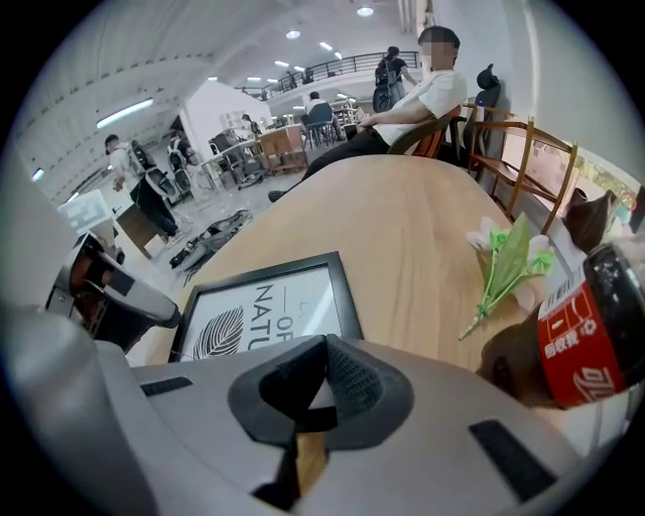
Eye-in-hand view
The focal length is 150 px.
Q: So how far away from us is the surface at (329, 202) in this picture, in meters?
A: 0.292 meters
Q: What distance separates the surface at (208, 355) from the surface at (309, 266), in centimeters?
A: 14.0 centimeters
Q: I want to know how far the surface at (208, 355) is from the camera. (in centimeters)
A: 11.1 centimeters
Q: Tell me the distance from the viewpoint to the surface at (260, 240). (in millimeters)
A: 236 millimeters
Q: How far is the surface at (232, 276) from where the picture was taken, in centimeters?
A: 18.2 centimeters
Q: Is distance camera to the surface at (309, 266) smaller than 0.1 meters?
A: no
